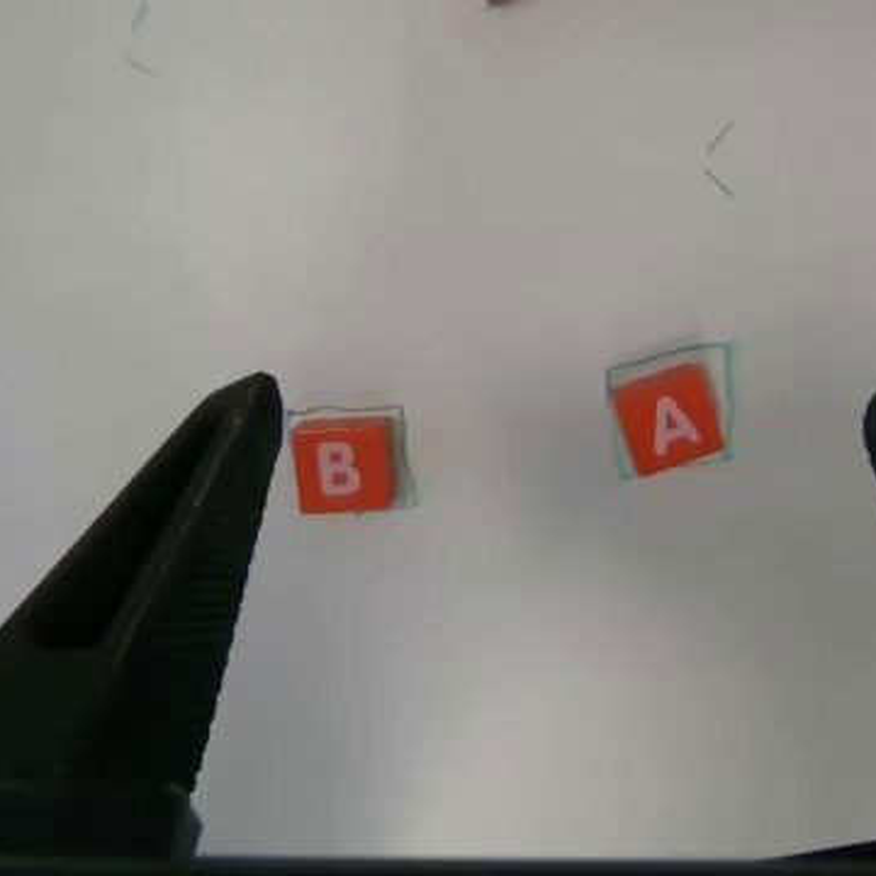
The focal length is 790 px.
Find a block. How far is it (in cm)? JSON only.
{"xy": [663, 402], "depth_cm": 25.3}
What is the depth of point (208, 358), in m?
0.261
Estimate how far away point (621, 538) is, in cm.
27.8
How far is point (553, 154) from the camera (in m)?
0.249
